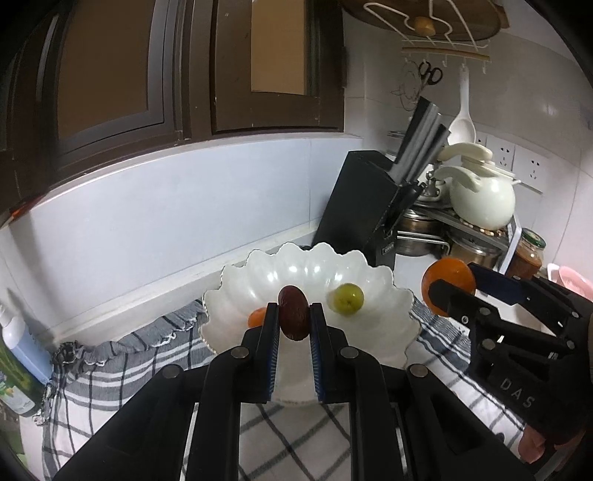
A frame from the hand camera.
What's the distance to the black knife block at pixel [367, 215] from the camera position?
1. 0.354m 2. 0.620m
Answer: 1.
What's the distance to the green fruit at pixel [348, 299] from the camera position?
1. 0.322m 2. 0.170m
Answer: 1.
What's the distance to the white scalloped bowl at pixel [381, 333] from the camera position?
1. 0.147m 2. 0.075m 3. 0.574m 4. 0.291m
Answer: 4.
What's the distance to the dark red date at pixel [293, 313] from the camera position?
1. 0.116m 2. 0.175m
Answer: 1.
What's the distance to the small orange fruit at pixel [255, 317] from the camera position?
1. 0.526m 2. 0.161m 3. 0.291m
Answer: 3.
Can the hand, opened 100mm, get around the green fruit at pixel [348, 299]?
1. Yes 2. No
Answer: 1.
